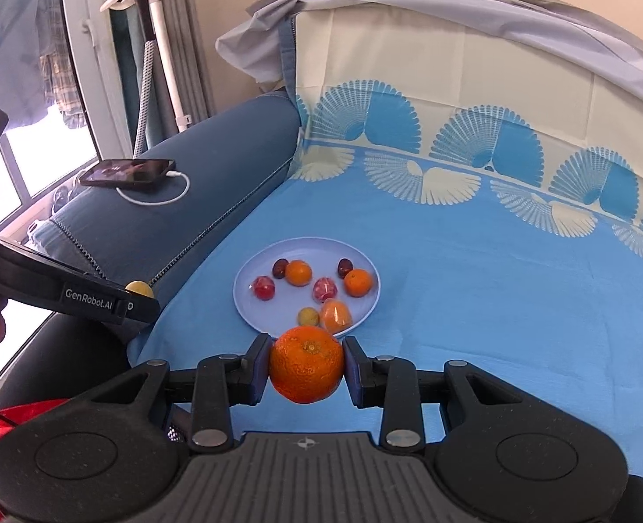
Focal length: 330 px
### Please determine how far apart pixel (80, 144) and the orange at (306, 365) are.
Roughly 269.9cm.

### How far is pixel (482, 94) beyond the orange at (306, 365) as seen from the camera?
Roughly 47.7cm.

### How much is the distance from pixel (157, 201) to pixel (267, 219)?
Roughly 22.6cm.

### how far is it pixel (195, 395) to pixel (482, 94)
Roughly 77.1cm.

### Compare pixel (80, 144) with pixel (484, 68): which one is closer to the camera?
Pixel (484, 68).

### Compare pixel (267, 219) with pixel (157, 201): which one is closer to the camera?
Pixel (157, 201).

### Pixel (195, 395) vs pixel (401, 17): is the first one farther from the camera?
No.

